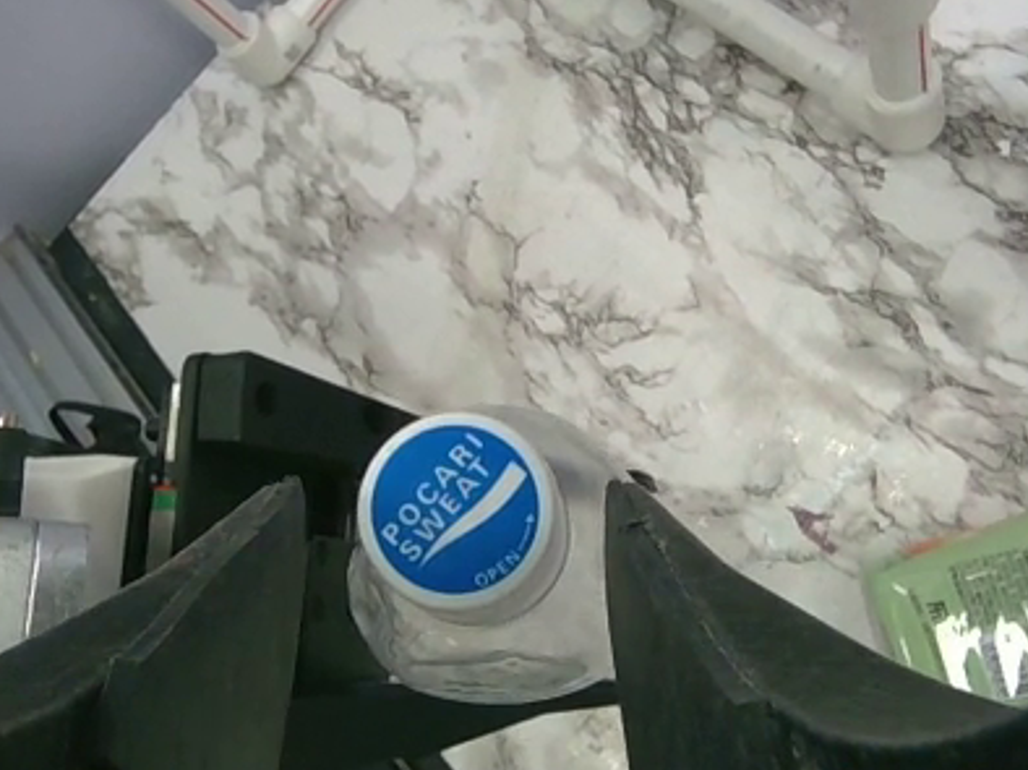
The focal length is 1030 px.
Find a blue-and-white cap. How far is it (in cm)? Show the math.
Location: (463, 507)
Opposite edges: (361, 530), (556, 491)
Size in pixels = √((556 - 361)² + (530 - 491)²) = 199 px
Real size ≈ 2.8 cm
Depth = focal length · real size / size in pixels = 1030 · 2.8 / 199 = 14.5 cm
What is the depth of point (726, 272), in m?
0.52
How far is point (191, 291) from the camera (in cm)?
67.5
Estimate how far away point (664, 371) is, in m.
0.52
